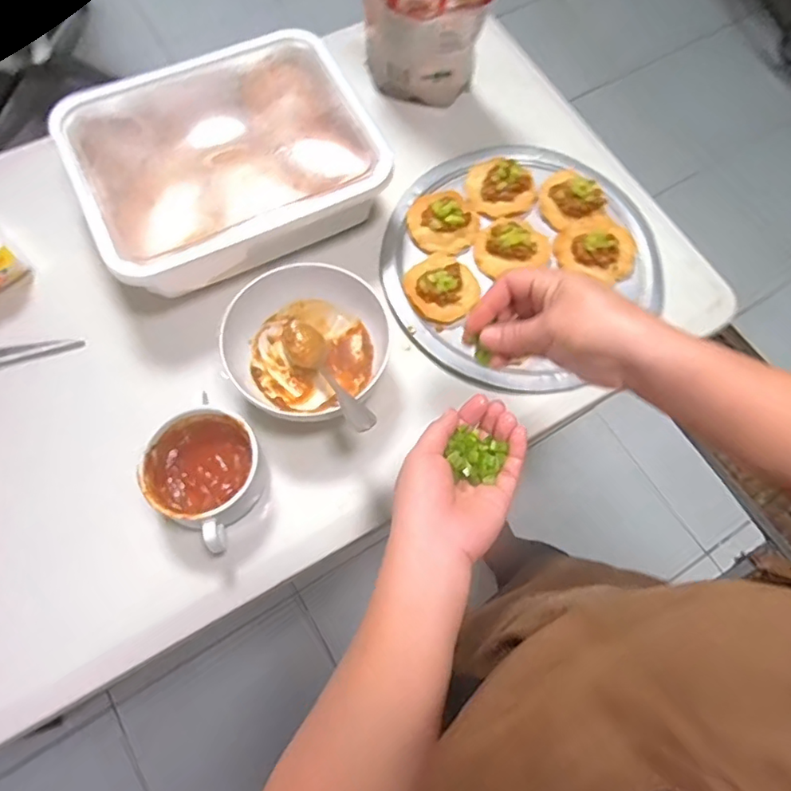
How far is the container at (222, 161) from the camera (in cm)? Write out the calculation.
Opposite edges: (84, 218), (362, 104)
True span ≈ 32.4 cm
Span in the image = √((362 − 84)² + (218 − 104)²) = 300 px
Focal length ≈ 580 px
Distance from the camera = focal length × true span ÷ span in the image = 580 × 32.4 ÷ 300 = 62.6 cm
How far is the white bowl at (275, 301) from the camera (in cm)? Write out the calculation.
Opposite edges: (219, 342), (389, 342)
True span ≈ 16.7 cm
Span in the image = 389 − 219 = 170 px
Distance from the camera = focal length × true span ÷ span in the image = 580 × 16.7 ÷ 170 = 57.0 cm
